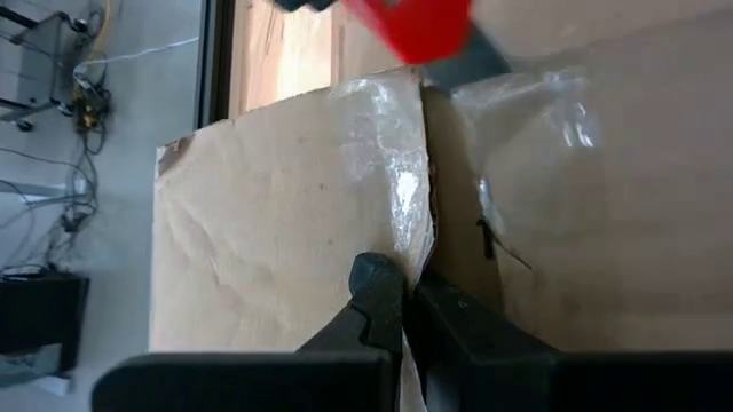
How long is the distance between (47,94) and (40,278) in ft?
3.283

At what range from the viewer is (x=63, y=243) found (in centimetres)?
199.4

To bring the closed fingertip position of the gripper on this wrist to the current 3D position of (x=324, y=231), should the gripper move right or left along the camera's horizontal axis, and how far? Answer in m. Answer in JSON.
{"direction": "left", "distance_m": 0.025}

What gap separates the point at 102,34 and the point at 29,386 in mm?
1993

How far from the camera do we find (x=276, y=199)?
13.2 centimetres

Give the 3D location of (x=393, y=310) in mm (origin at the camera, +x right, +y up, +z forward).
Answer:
(5, -20, 73)

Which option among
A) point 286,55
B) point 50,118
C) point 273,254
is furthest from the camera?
point 50,118

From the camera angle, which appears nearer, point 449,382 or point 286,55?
point 449,382

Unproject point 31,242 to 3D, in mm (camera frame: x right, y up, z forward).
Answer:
(-1847, -178, 2005)

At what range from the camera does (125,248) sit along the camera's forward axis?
1787 mm

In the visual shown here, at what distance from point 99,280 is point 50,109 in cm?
111.4

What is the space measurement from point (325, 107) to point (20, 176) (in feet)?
9.780

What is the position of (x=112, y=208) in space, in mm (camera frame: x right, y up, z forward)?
(-1304, 3, 1866)

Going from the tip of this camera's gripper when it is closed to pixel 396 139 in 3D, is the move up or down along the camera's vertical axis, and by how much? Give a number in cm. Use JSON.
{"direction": "up", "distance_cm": 4.0}

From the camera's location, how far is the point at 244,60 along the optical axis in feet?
1.018

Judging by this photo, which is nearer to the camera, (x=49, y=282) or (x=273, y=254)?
(x=273, y=254)

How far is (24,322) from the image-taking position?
5.582 ft

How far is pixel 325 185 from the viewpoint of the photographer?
0.403 feet

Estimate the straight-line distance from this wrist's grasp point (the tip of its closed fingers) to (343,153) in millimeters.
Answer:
43

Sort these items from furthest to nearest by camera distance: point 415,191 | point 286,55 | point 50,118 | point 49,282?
point 50,118 → point 49,282 → point 286,55 → point 415,191

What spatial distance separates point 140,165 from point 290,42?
1.855m

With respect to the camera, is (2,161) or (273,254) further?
(2,161)

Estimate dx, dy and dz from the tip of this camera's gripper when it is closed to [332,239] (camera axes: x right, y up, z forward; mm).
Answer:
(-22, 9, 10)

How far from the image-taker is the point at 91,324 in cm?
184.0

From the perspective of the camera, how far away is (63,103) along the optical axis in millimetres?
2018

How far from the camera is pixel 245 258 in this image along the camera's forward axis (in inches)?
5.32

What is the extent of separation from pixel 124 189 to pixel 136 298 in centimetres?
55.1
